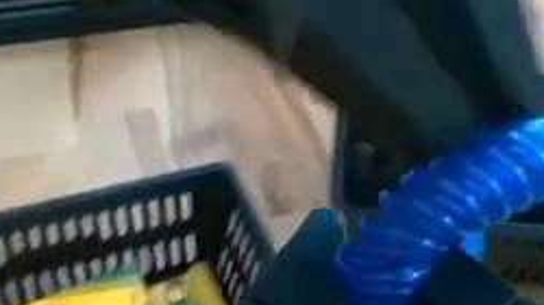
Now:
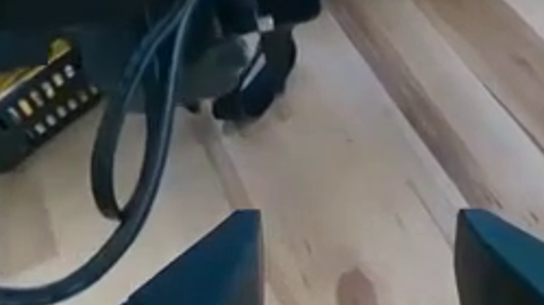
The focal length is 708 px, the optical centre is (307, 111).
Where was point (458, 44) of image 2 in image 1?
out of view
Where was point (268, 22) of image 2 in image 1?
out of view
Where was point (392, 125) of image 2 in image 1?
out of view
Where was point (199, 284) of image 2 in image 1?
on the gripper
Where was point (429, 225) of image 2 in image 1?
out of view
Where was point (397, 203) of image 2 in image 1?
out of view
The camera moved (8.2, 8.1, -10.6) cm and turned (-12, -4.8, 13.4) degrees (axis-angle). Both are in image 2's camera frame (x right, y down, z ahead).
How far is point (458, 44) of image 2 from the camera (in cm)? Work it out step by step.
Match in image 1: out of view, so can't triangulate
Depth by eye ≈ 38.1 cm
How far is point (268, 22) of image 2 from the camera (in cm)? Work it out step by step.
Match in image 1: out of view, so can't triangulate
Depth by eye ≈ 30.2 cm
